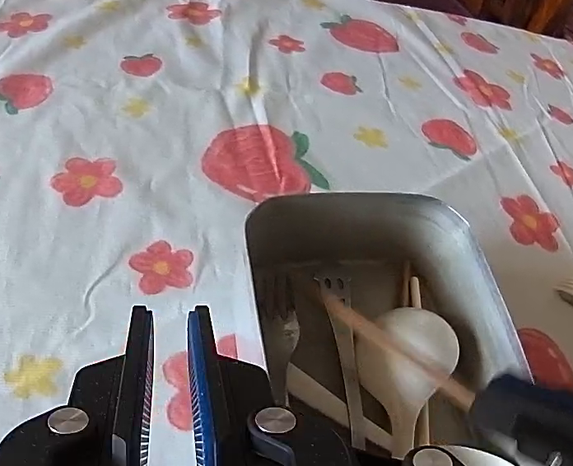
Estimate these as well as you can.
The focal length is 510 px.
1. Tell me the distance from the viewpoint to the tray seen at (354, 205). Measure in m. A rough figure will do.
Close to 0.26m.
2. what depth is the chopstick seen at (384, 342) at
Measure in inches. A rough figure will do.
Somewhere near 9in.
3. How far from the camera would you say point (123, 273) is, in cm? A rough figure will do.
Approximately 26cm.
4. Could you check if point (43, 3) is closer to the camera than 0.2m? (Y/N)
N
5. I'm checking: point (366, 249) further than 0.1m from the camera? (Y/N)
Y
